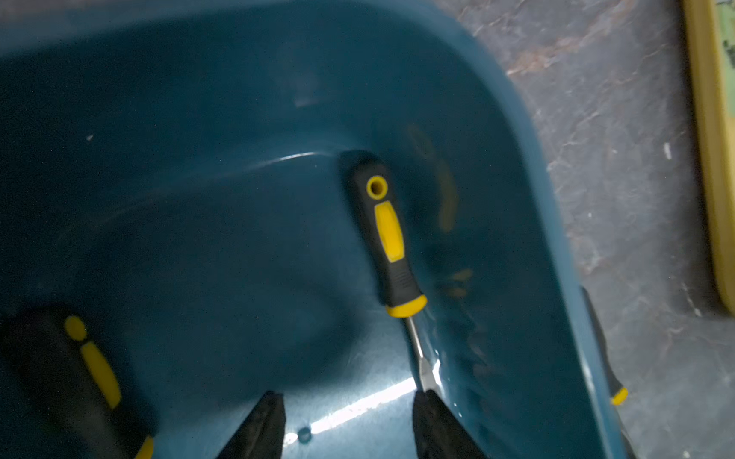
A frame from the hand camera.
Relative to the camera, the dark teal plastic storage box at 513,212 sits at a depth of 8 cm.
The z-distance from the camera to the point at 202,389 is 11 cm.
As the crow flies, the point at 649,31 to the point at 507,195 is 17 cm.
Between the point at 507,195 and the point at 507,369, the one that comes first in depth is the point at 507,195.
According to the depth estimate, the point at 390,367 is 13 cm from the camera.
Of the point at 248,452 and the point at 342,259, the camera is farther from the point at 342,259.
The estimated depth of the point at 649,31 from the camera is 17 cm.
